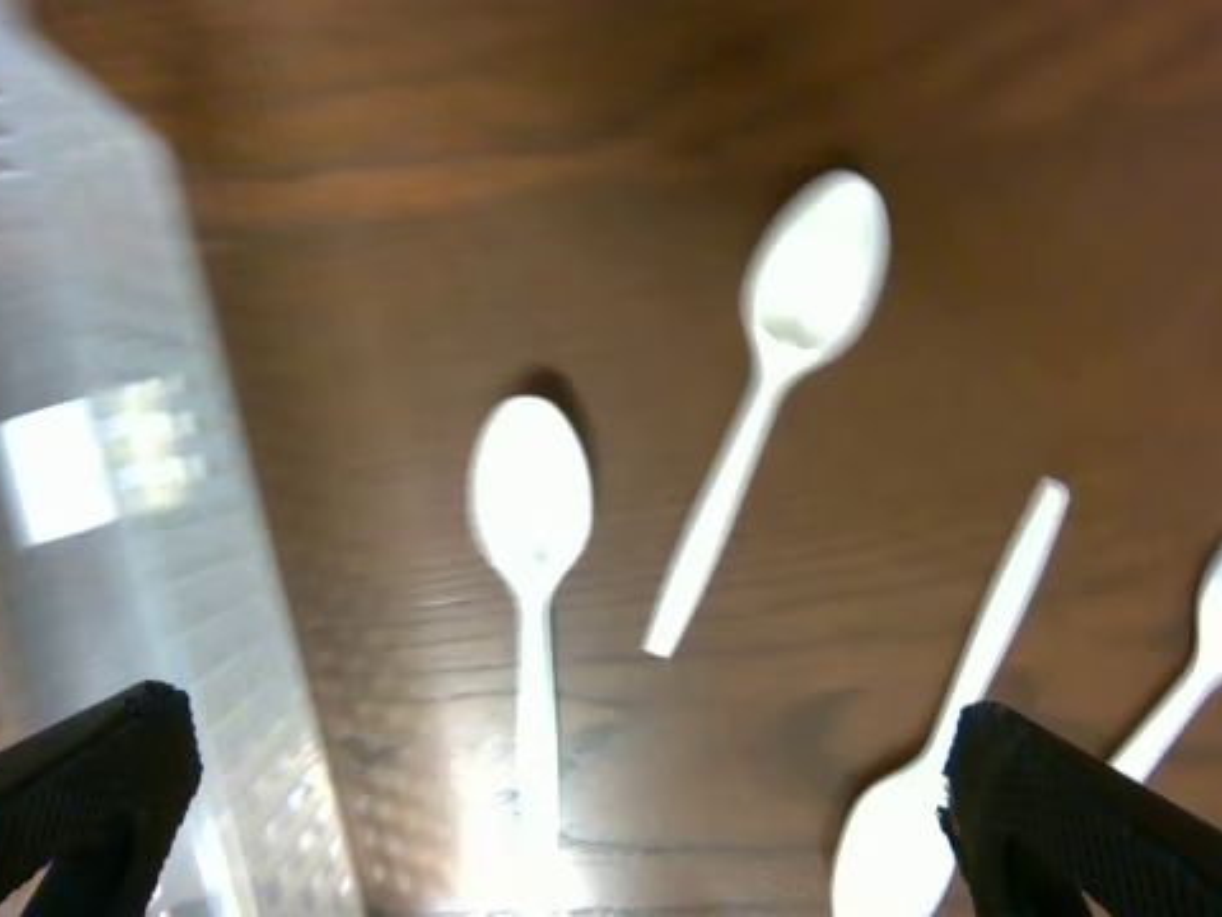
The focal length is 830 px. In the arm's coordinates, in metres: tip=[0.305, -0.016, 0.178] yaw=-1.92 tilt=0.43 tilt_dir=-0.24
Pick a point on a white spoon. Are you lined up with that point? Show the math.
White spoon: at (892, 864)
Spot straight below the gripper: (595, 556)
Error right in the picture ≈ 0.101 m
Error up in the picture ≈ -0.102 m
Picture right, in the arm's axes = (cos(yaw), sin(yaw)) = (cos(-1.92), sin(-1.92)) = (-0.342, -0.940)
Picture up, in the arm's axes = (-sin(yaw), cos(yaw)) = (0.940, -0.342)
Move = error right × picture right + error up × picture up = 0.101 × (-0.342, -0.940) + (-0.102) × (0.940, -0.342) = (-0.130, -0.060) m
New position = tip + move = (0.305, -0.016) + (-0.130, -0.060) = (0.175, -0.076) m
Length of the move = √((-0.130)² + (-0.060)²) = 0.143 m
Lined up (within 0.02 m)? 0.143 ≥ 0.02, so no
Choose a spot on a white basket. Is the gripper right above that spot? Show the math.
White basket: at (16, 551)
Spot straight below the gripper: (595, 556)
Error right in the picture ≈ -0.207 m
Error up in the picture ≈ -0.001 m
Picture right, in the arm's axes = (cos(yaw), sin(yaw)) = (cos(-1.92), sin(-1.92)) = (-0.342, -0.940)
Picture up, in the arm's axes = (-sin(yaw), cos(yaw)) = (0.940, -0.342)
Move = error right × picture right + error up × picture up = -0.207 × (-0.342, -0.940) + (-0.001) × (0.940, -0.342) = (0.070, 0.195) m
New position = tip + move = (0.305, -0.016) + (0.070, 0.195) = (0.375, 0.179) m
Length of the move = √(0.070² + 0.195²) = 0.207 m
Lined up (within 0.02 m)? 0.207 ≥ 0.02, so no
